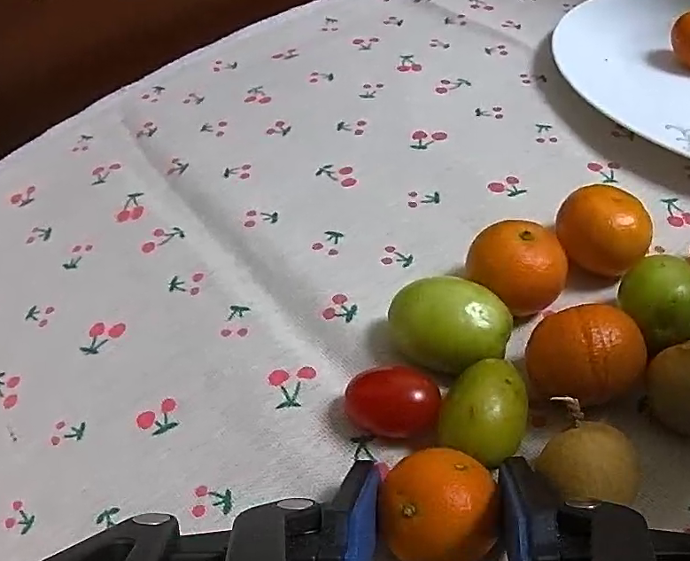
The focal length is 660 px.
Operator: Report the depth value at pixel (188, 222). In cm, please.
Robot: 25.4 cm
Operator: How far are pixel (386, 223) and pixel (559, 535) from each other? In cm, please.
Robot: 15.4 cm
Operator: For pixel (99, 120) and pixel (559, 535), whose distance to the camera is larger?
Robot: pixel (99, 120)
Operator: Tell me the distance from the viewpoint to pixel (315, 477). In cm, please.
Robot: 17.4 cm
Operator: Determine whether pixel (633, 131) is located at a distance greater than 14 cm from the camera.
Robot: yes
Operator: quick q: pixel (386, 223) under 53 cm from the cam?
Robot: yes
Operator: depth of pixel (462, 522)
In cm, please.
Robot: 12.9 cm
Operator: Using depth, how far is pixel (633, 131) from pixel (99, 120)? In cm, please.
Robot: 25.4 cm
